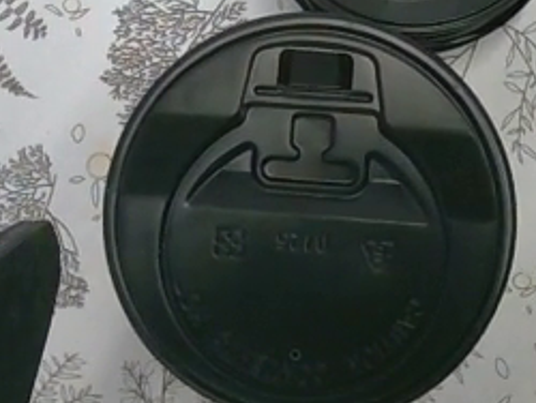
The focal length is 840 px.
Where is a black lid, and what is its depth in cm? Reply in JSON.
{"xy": [309, 221], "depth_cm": 17.5}
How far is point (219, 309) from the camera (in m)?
0.176
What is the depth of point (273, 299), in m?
0.175
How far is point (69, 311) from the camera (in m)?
0.296
